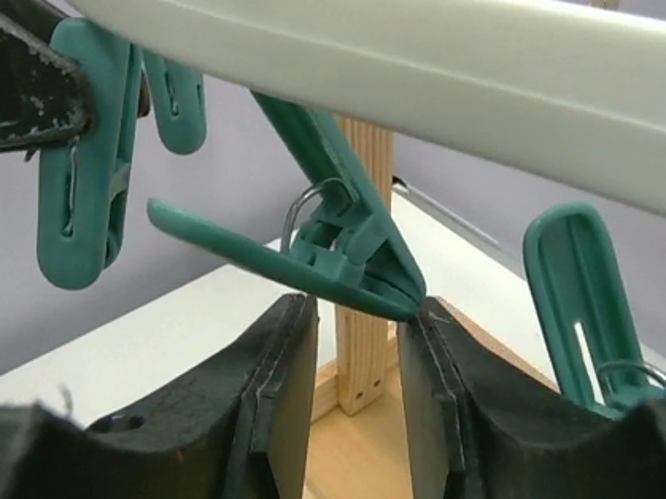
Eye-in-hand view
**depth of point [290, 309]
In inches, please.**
The camera is 5 in from point [290, 309].

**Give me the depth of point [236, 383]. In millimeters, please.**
89 mm or so.

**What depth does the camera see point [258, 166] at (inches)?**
The depth is 30 in.

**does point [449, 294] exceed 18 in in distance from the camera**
Yes.

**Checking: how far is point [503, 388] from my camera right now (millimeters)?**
I'd estimate 85 mm.

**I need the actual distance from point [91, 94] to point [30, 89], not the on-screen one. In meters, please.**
Around 0.01 m, point to point.

